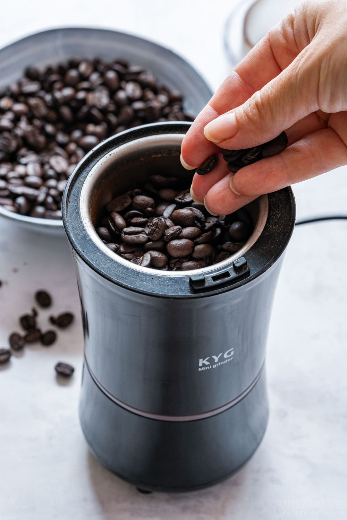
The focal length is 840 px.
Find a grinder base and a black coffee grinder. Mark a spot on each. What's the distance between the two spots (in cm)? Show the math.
Grinder base: pixel (171, 440), depth ≈ 39.6 cm
Black coffee grinder: pixel (171, 330), depth ≈ 33.8 cm
Gap in the image plane ≈ 5.7 cm
Depth gap = 39.6 − 33.8 = 5.8 cm
Total distance = √(gap in the image plane² + depth gap²) = √(5.7² + 5.8²) = 8.1 cm
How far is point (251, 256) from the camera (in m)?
0.335
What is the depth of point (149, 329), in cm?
34.1
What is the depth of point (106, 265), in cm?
33.1
